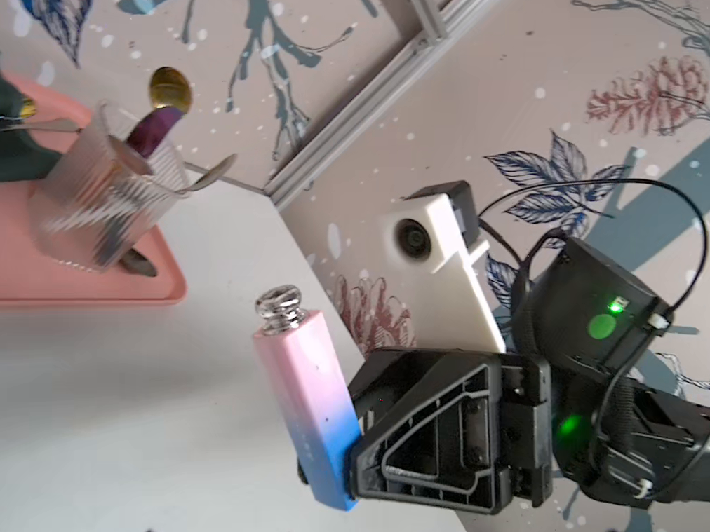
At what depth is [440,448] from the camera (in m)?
0.20

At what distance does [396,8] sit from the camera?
0.81 m

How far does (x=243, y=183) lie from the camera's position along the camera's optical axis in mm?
930

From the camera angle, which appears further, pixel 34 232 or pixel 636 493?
pixel 34 232

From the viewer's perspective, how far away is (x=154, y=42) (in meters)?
0.62

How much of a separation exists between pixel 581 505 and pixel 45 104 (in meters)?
0.90

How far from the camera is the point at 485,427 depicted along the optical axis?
7.97 inches

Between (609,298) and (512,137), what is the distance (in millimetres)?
605

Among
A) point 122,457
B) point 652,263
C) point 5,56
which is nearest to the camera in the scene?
point 122,457

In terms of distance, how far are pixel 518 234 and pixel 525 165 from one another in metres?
0.11

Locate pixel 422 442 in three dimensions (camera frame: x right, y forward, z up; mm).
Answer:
(30, 202, -73)

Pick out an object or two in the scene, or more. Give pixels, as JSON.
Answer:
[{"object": "ribbed glass", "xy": [109, 198]}]

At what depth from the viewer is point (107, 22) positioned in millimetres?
564

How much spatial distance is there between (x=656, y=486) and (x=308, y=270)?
64.6 centimetres

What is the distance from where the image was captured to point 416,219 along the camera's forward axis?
0.725 feet

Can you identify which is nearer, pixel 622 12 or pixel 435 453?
pixel 435 453

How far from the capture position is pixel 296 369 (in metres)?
0.16

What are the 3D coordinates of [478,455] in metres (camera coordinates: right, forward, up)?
(0.055, 0.202, -0.078)
